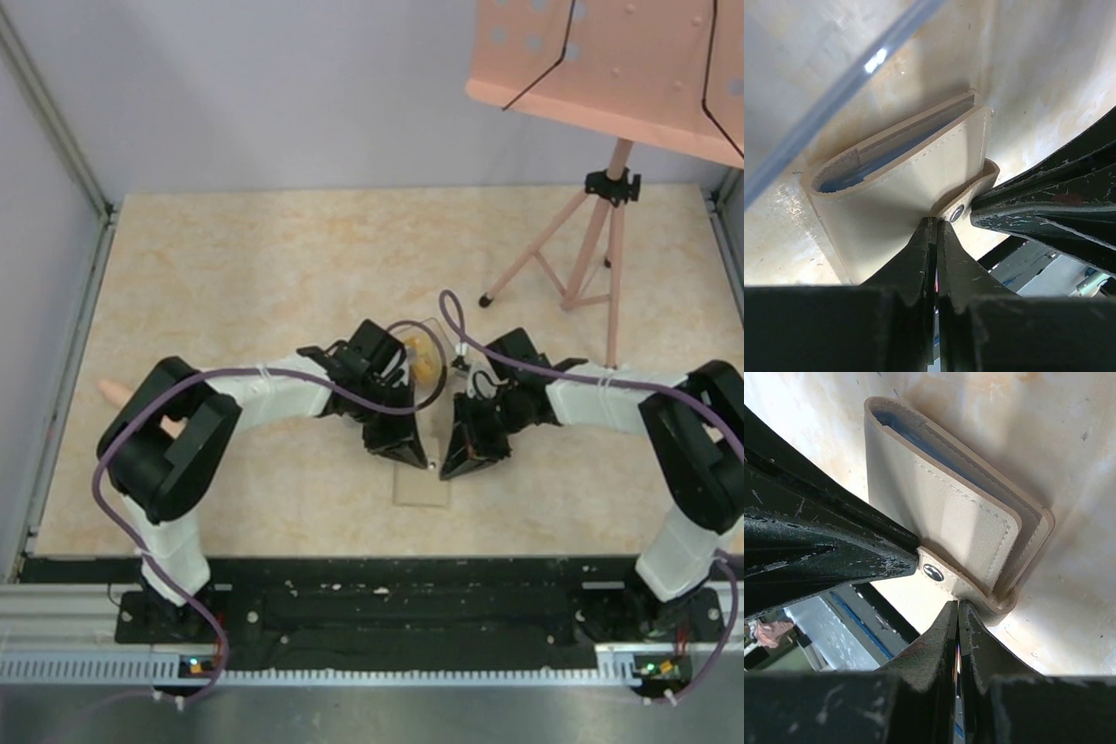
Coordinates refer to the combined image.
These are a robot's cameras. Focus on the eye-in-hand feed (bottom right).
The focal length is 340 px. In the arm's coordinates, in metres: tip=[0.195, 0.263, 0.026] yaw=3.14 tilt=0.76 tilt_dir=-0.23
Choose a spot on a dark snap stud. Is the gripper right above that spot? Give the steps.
Dark snap stud: pixel (933, 573)
Where the gripper would land: (981, 588)
Offset right in the picture ≈ -0.011 m
Offset up in the picture ≈ 0.016 m
Picture right, in the arm's axes = (cos(yaw), sin(yaw)) = (cos(3.14), sin(3.14)) = (-1.000, 0.002)
Picture up, in the arm's axes = (-sin(yaw), cos(yaw)) = (-0.002, -1.000)
Move = offset right × picture right + offset up × picture up = -0.011 × (-1.000, 0.002) + 0.016 × (-0.002, -1.000) = (0.011, -0.016) m
Target = tip + move = (0.195, 0.263) + (0.011, -0.016) = (0.206, 0.247) m
Length of the move = √(0.011² + (-0.016)²) = 0.019 m
Lined up (within 0.02 m)? 0.019 < 0.02, so yes
